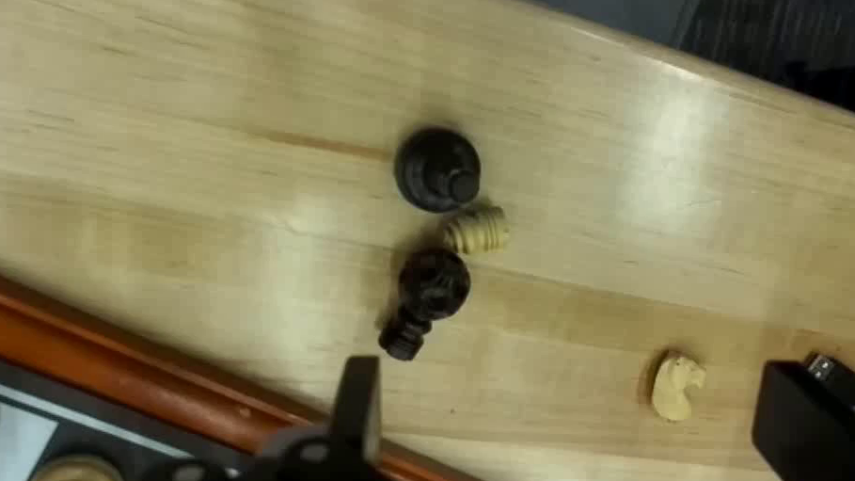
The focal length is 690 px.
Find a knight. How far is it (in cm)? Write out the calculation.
Position in the image: (674, 388)
Opposite edges: (665, 418), (687, 357)
Apparent size = √((687 − 665)² + (418 − 357)²) = 65 px
Real size ≈ 3.0 cm
Depth = focal length × real size / apparent size = 690 × 3.0 / 65 = 31.8 cm
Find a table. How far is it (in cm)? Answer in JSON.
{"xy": [189, 156], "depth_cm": 23.0}
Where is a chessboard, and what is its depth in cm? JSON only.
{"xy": [87, 353], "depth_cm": 22.8}
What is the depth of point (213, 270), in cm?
24.6
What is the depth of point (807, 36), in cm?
116.5
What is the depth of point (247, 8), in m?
0.219
